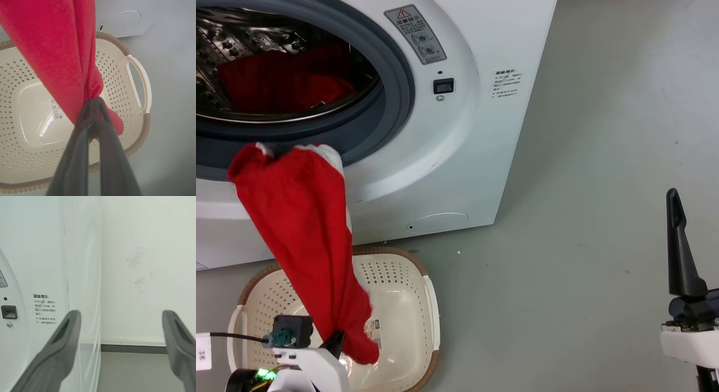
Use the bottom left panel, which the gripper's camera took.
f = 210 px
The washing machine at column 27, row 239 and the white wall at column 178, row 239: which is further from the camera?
The white wall is the more distant one.
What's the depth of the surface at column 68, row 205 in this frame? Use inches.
The depth is 11.3 inches.
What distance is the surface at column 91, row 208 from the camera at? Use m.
I'd estimate 0.486 meters.
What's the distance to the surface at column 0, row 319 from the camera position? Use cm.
35.0 centimeters, roughly.
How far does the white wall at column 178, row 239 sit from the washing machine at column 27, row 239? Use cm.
It comes to 72.7 centimeters.
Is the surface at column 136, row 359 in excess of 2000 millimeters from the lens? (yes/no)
No.
